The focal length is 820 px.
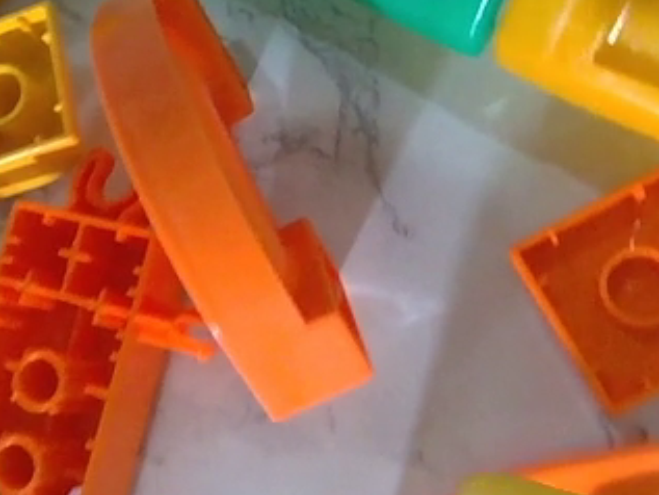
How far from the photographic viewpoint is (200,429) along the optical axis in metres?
0.163

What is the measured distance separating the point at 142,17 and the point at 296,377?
0.066m

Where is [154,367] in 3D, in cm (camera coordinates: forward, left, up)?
(16.1, 3.5, -2.4)

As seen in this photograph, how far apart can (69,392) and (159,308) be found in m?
0.023

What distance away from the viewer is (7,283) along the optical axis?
15.0cm

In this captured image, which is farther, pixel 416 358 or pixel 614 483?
pixel 416 358

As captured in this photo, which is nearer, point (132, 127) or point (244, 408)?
point (132, 127)

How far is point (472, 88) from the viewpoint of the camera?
165mm

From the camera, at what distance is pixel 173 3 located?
146 millimetres

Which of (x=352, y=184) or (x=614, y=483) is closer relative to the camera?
(x=614, y=483)

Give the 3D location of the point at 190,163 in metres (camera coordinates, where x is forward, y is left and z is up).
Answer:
(0.123, 0.021, 0.013)

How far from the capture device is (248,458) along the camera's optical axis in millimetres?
161

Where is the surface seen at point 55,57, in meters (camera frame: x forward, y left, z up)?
(0.156, 0.055, 0.038)

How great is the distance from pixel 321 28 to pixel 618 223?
7.1 centimetres

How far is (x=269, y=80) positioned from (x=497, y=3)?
59 millimetres

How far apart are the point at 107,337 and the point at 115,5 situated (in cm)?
6.3

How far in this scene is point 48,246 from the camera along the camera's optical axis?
0.154 m

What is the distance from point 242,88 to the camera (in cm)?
15.9

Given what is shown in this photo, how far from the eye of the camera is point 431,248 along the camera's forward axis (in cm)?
16.2

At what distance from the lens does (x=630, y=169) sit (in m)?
0.158
